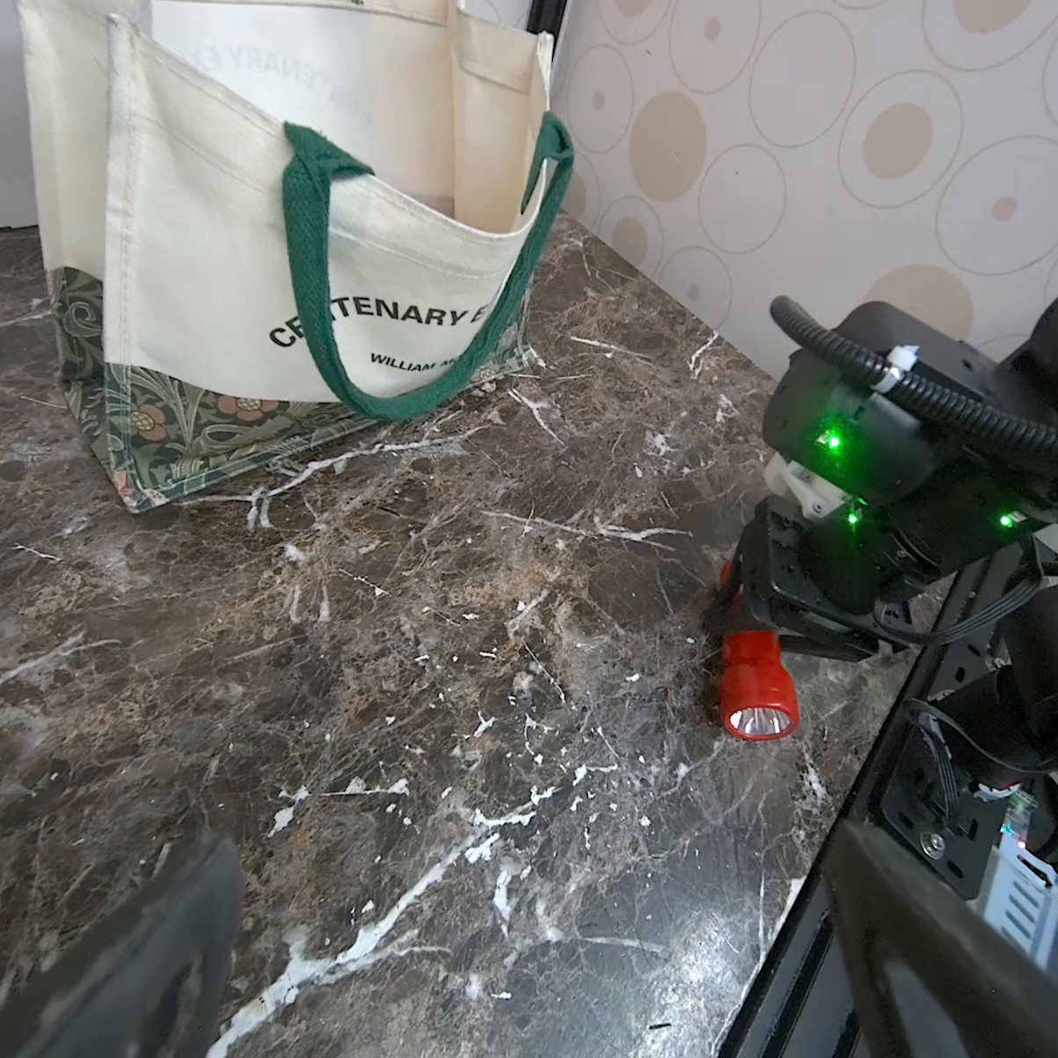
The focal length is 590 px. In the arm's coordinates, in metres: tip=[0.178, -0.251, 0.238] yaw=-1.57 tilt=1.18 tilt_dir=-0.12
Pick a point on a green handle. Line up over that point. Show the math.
Green handle: at (322, 163)
Spot straight below the gripper: (395, 986)
Gap right in the image ≈ -0.082 m
Gap up in the image ≈ 0.229 m
Image right, in the arm's axes = (cos(yaw), sin(yaw)) = (cos(-1.57), sin(-1.57)) = (0.001, -1.000)
Image up, in the arm's axes = (-sin(yaw), cos(yaw)) = (1.000, 0.001)
Move = gap right × image right + gap up × image up = -0.082 × (0.001, -1.000) + 0.229 × (1.000, 0.001) = (0.229, 0.082) m
Target = tip + move = (0.178, -0.251) + (0.229, 0.082) = (0.407, -0.169) m
Length of the move = √(0.229² + 0.082²) = 0.243 m
Already lined up (within 0.02 m)? 0.243 ≥ 0.02, so no
